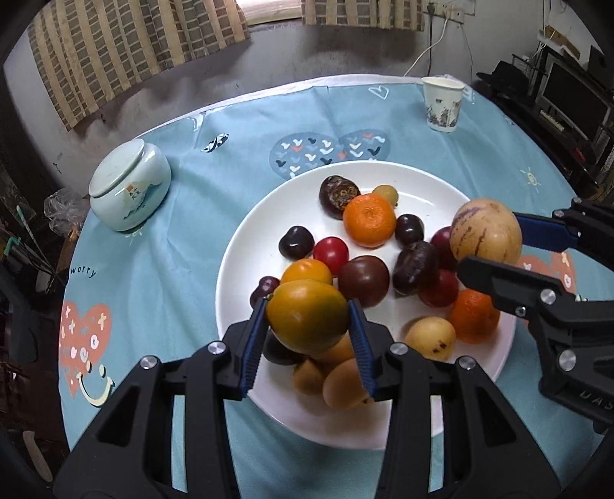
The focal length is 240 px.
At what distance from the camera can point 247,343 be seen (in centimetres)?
8.0

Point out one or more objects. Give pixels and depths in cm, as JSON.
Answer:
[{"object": "white plate", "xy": [245, 245], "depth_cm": 20.4}, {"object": "yellow-green fruit", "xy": [307, 314], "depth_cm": 10.1}, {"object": "brown wrinkled fruit", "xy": [339, 196], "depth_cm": 21.7}, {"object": "lidded ceramic jar", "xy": [129, 184], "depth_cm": 22.2}]

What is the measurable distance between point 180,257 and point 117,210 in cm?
11.8

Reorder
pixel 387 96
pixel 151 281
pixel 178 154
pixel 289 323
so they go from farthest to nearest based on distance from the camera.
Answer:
pixel 387 96 > pixel 178 154 > pixel 151 281 > pixel 289 323

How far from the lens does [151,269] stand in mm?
225

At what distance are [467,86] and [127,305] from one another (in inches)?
30.79

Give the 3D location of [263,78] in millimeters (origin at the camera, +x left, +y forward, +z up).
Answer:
(173, 755, 650)

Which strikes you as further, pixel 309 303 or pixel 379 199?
pixel 379 199

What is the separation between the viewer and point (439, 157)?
0.27m

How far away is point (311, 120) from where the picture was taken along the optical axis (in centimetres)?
33.6

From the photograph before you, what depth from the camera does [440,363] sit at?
7.0cm

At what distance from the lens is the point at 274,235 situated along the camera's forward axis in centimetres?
21.9

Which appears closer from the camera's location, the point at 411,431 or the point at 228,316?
the point at 411,431

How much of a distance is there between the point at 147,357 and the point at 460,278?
0.14 metres

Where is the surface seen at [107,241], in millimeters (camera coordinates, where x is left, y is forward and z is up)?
(298, 258, 3)

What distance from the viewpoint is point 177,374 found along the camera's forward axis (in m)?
0.07

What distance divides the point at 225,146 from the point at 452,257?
32.9cm

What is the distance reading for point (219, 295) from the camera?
0.17 m
